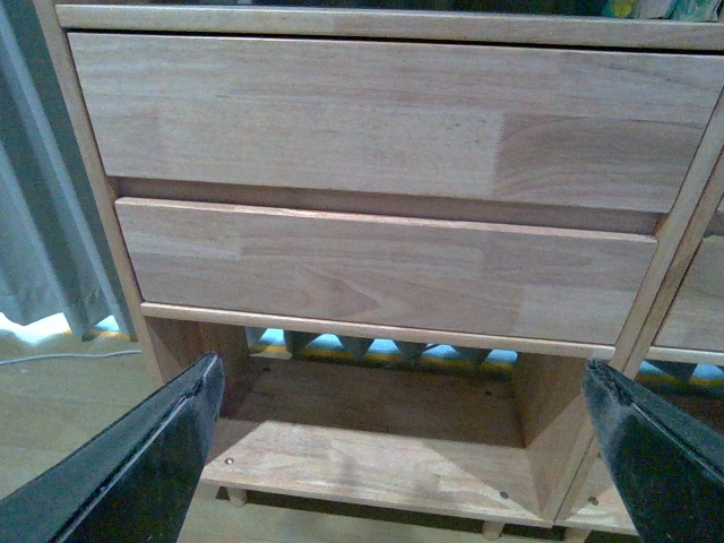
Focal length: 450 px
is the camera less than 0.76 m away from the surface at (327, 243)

yep

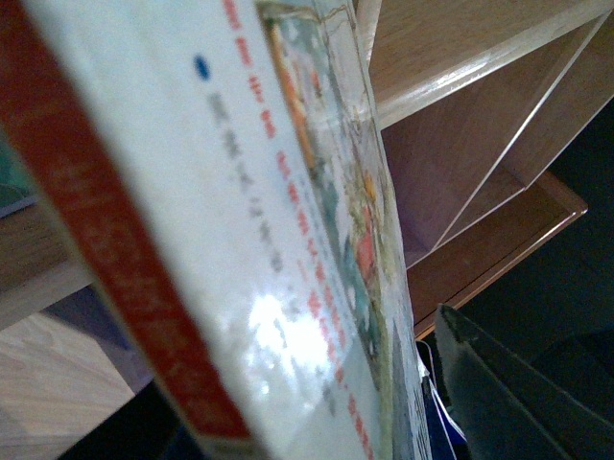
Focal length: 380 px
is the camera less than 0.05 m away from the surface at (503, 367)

nope

